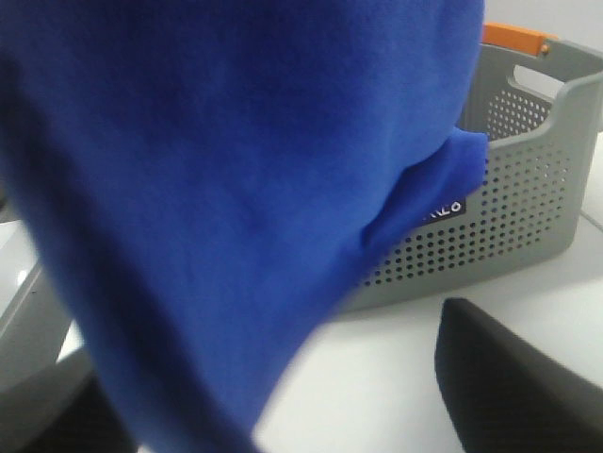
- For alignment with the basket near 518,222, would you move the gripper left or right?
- right
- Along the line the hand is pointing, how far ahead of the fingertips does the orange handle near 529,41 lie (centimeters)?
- 36.9 centimeters
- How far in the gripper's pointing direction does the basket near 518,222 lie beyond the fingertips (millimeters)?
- 282 millimeters
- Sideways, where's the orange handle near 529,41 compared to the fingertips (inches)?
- right: 8.7 inches
